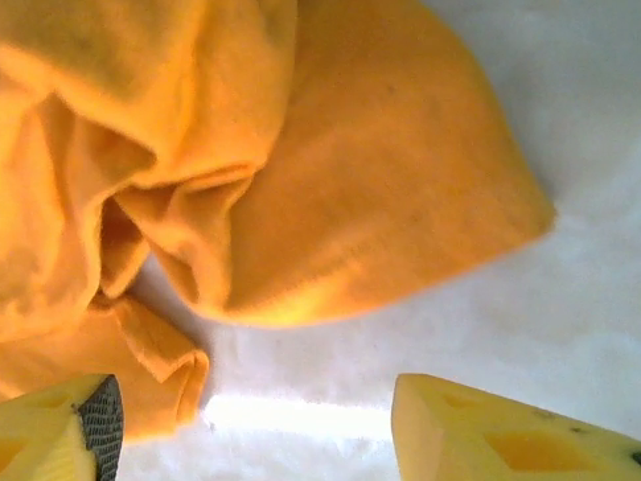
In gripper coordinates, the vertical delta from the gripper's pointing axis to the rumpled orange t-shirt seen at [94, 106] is 4.2 cm up.
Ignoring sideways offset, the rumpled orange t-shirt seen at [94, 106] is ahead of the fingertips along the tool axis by 4.2 cm.
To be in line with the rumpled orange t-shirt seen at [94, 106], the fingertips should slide 3.5 cm to the left.
